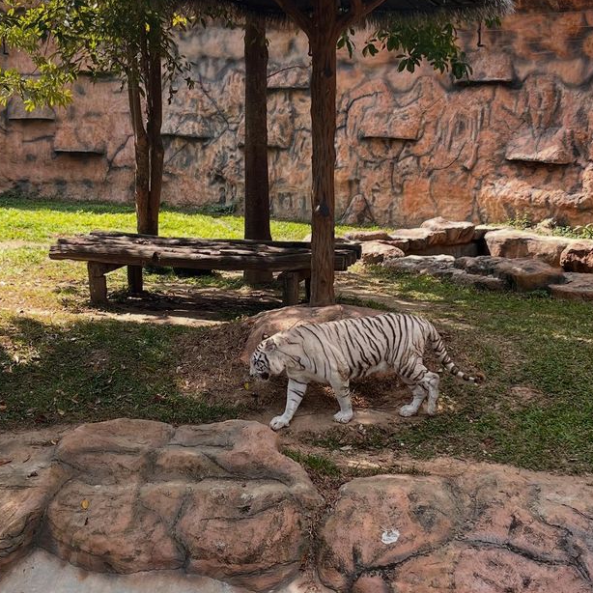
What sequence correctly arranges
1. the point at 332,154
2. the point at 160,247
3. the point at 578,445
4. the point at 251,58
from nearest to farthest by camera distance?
the point at 578,445, the point at 332,154, the point at 160,247, the point at 251,58

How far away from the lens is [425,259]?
10913mm

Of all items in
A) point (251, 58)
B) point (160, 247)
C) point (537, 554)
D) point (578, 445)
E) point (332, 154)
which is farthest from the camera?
point (251, 58)

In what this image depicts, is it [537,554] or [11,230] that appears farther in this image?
[11,230]

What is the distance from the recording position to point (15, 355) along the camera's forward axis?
620 centimetres

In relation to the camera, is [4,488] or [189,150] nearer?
[4,488]

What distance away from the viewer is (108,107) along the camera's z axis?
17490 millimetres

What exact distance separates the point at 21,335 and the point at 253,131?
4266mm

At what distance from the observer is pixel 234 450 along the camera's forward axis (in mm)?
4281

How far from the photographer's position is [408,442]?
4838 mm

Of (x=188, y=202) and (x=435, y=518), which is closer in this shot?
(x=435, y=518)

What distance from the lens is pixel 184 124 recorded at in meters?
17.2

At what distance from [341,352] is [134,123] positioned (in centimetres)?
534

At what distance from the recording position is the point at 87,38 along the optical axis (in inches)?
343

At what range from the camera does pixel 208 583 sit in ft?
12.1

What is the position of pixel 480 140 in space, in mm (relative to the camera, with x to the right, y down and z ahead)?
(3578, -3034, 14459)

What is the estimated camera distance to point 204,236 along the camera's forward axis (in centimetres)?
1306

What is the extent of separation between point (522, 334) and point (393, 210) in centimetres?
888

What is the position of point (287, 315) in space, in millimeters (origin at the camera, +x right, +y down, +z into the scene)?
(-76, 157, 6175)

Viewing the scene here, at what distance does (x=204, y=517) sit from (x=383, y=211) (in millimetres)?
12394

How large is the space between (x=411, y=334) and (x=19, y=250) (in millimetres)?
7664

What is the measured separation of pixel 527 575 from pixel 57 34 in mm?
6352

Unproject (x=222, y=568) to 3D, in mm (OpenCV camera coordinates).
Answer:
(-370, 1360, 3707)
